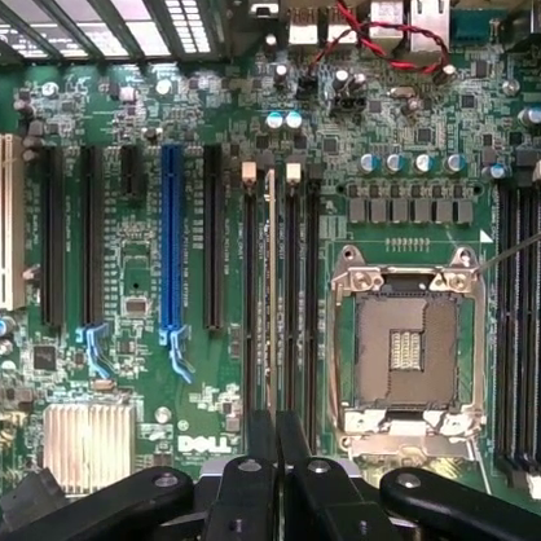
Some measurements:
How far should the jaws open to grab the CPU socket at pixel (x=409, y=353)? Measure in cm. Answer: roughly 7.7 centimetres
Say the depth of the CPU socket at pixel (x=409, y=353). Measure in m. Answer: roughly 0.252 metres
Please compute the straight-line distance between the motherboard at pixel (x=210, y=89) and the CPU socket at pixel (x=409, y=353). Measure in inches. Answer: roughly 6.5 inches
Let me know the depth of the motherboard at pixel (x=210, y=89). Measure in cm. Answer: roughly 25.6 centimetres
